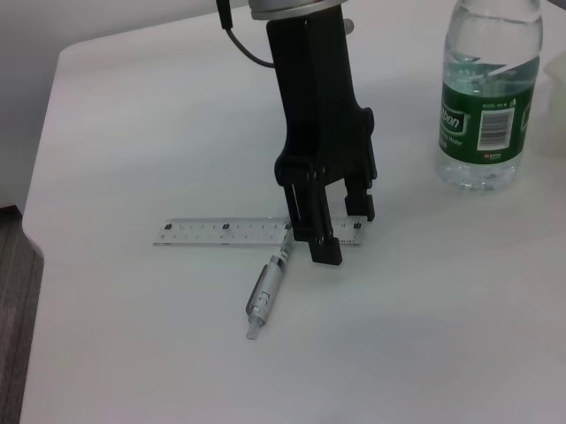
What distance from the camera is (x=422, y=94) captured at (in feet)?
1.68

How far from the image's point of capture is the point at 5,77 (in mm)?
750

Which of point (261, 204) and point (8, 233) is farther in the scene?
point (8, 233)

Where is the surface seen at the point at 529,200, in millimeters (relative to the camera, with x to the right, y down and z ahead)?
(170, -9, 382)

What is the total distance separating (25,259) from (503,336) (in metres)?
1.60

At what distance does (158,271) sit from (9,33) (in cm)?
51.7

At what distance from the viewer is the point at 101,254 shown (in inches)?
15.71

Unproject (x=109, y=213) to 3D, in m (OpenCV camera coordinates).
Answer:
(-0.146, 0.000, 0.436)

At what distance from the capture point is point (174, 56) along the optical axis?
657mm

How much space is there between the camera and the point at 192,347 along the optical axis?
0.32 metres

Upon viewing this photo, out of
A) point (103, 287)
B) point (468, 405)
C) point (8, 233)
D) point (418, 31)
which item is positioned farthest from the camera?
point (8, 233)

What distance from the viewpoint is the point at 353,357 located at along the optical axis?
0.995 ft

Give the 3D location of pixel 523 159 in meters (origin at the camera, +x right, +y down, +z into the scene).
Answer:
(0.181, -0.042, 0.419)

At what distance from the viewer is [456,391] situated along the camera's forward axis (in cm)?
28.0

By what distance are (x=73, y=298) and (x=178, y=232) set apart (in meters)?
0.09

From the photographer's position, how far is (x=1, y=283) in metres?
1.55

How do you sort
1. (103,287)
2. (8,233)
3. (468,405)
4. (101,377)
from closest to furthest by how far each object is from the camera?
(468,405) → (101,377) → (103,287) → (8,233)

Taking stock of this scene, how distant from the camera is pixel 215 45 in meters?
0.67

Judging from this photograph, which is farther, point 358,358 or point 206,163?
point 206,163

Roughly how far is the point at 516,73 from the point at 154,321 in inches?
10.81

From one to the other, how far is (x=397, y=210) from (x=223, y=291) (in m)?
0.14
